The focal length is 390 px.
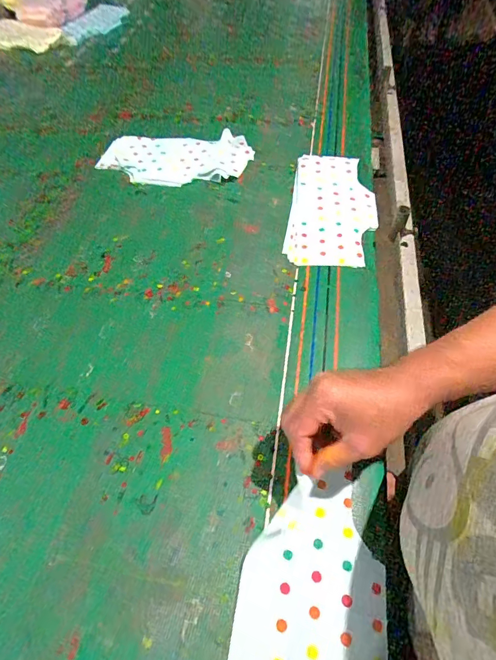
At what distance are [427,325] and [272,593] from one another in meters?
0.978

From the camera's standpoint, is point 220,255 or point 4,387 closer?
point 4,387

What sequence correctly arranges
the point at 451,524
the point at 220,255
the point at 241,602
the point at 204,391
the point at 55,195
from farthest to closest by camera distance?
the point at 55,195 → the point at 220,255 → the point at 204,391 → the point at 241,602 → the point at 451,524

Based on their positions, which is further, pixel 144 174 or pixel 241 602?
pixel 144 174

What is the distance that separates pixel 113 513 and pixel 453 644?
32.0cm

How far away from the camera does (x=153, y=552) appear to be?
0.389 meters

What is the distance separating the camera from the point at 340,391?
0.354 m

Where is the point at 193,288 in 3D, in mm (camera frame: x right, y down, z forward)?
(-83, -64, 593)

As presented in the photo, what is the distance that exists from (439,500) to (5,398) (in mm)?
509

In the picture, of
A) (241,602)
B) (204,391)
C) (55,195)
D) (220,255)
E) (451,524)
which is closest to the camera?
(451,524)

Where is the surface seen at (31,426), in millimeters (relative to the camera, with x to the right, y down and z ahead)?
(-263, 117, 471)

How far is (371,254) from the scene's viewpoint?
640 millimetres

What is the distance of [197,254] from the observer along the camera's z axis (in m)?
0.640

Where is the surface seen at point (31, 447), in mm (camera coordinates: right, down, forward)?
(-256, 139, 458)

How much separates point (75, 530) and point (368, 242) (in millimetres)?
578

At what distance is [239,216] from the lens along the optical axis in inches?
27.00

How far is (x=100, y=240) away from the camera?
2.215 ft

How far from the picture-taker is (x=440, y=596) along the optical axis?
263 mm

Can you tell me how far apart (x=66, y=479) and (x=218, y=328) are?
260 millimetres

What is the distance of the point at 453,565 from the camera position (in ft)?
0.850

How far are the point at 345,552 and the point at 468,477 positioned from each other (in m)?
0.164

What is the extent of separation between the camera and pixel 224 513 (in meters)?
0.405

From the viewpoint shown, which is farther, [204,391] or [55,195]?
[55,195]
